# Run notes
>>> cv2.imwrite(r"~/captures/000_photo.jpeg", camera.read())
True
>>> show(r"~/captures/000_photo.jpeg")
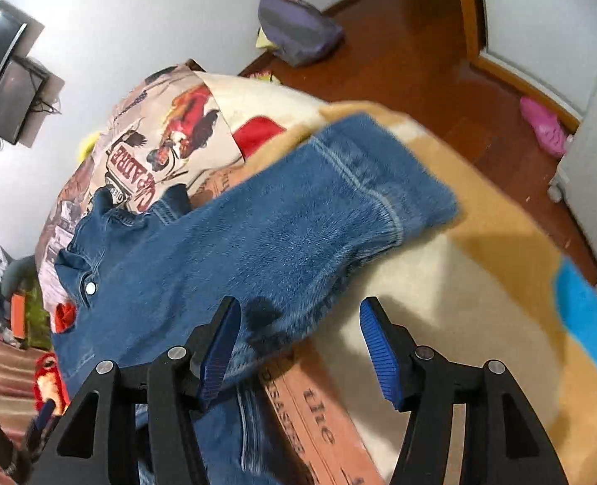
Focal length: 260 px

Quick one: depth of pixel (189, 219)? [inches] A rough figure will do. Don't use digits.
Seven inches
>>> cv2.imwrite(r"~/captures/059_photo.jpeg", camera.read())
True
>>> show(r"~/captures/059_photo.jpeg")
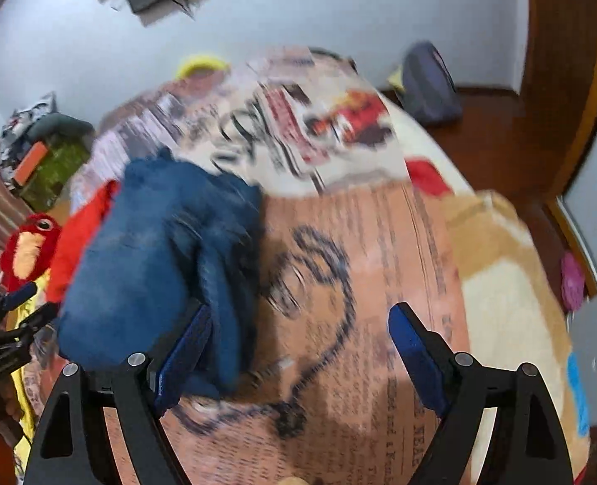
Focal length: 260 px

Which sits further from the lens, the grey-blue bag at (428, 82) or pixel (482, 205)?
The grey-blue bag at (428, 82)
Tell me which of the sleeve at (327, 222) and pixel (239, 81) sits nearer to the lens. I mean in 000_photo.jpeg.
The sleeve at (327, 222)
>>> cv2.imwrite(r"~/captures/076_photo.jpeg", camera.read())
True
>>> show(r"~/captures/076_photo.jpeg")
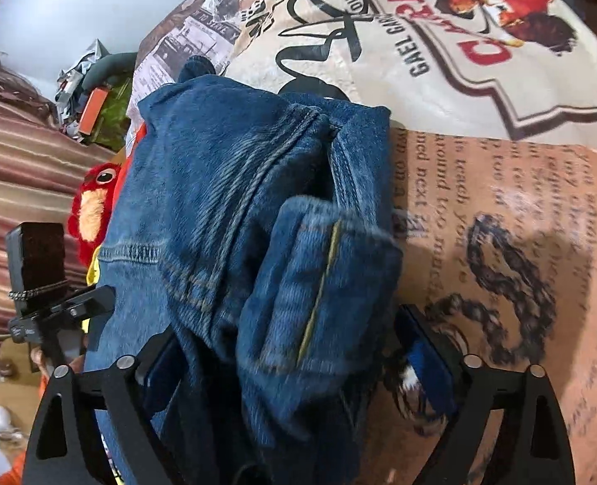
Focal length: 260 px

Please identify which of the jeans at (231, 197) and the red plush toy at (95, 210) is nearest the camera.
The jeans
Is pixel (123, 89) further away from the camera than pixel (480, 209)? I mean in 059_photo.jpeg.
Yes
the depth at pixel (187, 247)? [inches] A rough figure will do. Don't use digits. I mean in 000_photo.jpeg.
Six inches
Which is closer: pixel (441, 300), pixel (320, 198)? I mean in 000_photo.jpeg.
Pixel (441, 300)
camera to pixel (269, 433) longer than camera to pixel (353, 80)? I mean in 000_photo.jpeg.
No
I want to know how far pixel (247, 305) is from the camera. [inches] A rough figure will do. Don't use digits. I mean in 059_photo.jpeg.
Eight inches
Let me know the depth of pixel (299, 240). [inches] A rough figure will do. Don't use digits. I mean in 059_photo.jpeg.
Eleven inches
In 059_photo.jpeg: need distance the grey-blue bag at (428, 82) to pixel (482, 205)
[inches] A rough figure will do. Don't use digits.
Forty-five inches
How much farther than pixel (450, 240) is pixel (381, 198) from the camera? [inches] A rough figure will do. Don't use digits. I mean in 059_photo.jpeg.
Two inches
